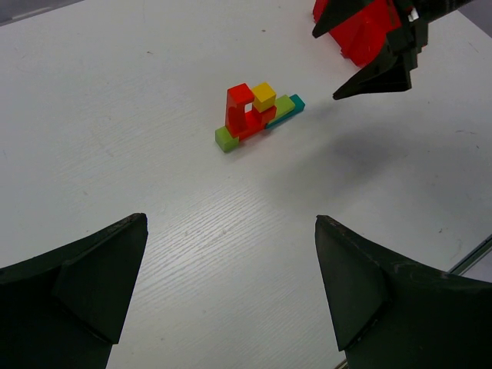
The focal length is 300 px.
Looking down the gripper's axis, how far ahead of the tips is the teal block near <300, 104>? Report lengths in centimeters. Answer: 31.3
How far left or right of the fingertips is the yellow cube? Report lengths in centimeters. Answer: 3.4 right
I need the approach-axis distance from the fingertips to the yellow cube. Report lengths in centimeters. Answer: 26.3
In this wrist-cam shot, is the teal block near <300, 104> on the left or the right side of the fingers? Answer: right
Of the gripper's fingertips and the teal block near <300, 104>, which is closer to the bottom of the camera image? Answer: the gripper's fingertips
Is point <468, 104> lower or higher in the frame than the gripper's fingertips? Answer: higher
